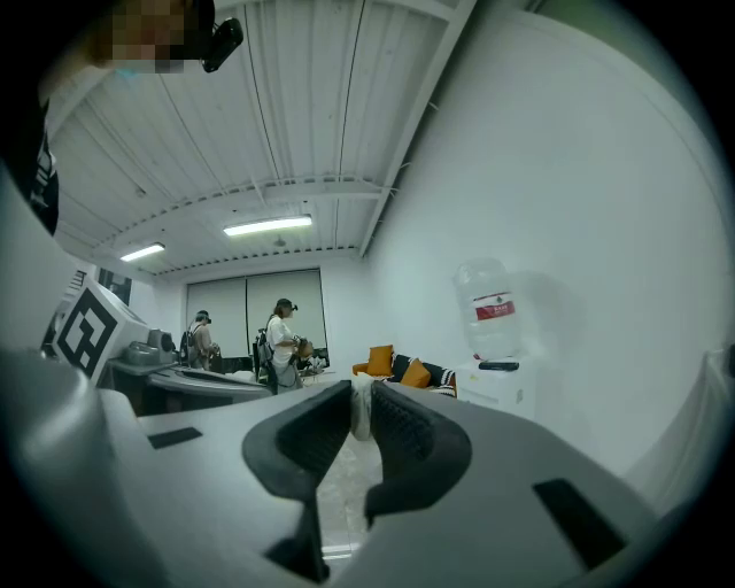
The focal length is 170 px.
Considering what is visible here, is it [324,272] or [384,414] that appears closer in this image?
[384,414]

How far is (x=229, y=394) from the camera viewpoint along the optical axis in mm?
100

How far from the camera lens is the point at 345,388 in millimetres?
101

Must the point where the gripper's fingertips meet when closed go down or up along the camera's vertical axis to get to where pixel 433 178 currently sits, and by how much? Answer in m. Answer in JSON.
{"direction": "up", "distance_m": 1.038}

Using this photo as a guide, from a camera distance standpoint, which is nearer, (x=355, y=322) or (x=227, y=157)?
(x=227, y=157)

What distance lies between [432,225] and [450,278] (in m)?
0.498

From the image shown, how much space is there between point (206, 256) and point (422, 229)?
3.964 m

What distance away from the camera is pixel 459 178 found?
3.168 ft

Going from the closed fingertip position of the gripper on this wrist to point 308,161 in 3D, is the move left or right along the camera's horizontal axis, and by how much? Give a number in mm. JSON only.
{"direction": "left", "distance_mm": 597}

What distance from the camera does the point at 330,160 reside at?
1583 millimetres

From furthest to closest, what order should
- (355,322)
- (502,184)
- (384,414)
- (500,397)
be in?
(355,322) > (502,184) > (500,397) > (384,414)

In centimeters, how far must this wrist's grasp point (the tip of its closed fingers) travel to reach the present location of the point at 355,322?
329.5

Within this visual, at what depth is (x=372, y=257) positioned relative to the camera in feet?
10.613

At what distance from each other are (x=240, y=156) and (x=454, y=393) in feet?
9.290

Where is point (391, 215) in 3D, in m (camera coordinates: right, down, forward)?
(0.353, -1.097, 2.205)

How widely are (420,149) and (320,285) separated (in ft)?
9.545

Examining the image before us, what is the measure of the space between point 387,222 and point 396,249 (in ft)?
1.638

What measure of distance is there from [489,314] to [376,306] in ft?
8.824

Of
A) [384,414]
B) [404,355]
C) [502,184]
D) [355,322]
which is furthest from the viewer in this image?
[355,322]

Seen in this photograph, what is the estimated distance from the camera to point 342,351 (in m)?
3.253

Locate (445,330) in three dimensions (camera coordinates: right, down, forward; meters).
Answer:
(0.668, 0.279, 1.362)

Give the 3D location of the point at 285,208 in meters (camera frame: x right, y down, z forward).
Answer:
(-1.091, -1.215, 2.124)

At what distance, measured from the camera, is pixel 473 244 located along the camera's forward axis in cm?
97.7

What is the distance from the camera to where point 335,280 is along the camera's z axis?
3.524m

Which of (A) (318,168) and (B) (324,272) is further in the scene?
(B) (324,272)

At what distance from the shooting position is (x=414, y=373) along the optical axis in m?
1.471

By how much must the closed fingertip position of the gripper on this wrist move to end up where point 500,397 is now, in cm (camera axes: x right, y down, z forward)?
(54.6, 35.1, 42.6)
